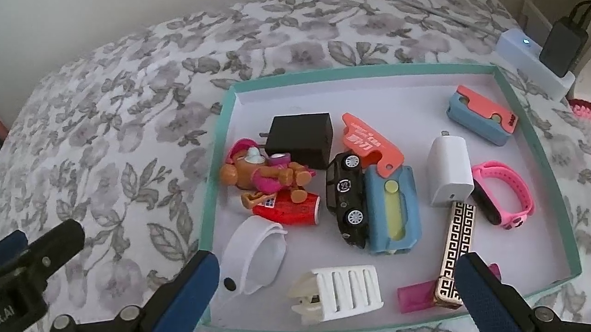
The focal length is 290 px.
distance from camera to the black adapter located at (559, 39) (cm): 23
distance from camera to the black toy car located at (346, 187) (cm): 20
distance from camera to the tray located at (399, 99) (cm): 28
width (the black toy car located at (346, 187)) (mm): 28
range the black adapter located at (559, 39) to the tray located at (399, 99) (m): 0.22
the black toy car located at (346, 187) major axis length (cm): 7
